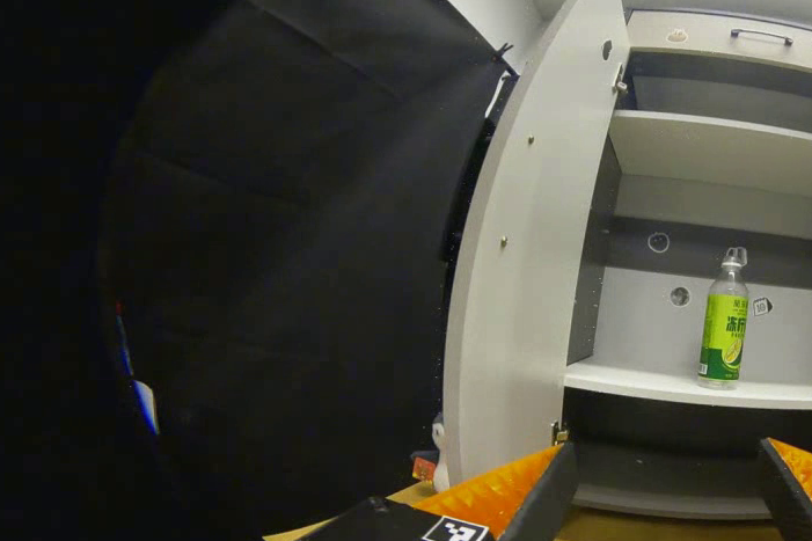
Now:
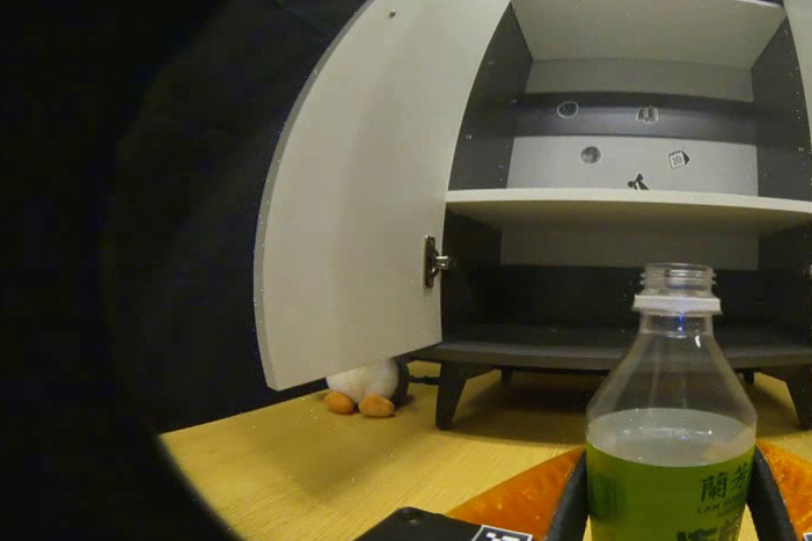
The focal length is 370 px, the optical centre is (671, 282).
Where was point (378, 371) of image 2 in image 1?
hidden
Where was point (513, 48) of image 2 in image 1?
[607, 168]
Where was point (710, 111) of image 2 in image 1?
[795, 252]
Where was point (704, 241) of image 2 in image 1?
hidden
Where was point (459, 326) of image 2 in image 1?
hidden
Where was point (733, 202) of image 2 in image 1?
out of view
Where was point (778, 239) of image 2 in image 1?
out of view
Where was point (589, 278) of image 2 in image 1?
[669, 413]
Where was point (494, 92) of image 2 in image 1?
[590, 237]
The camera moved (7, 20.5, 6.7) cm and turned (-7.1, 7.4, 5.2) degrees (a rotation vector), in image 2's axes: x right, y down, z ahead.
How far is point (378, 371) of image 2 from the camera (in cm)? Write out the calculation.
Match in image 1: hidden, so can't triangulate
Estimated depth ≈ 36.5 cm
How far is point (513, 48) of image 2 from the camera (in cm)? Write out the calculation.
Match in image 1: (607, 168)
Lens distortion: too large to triangulate
Estimated depth ≈ 48.2 cm
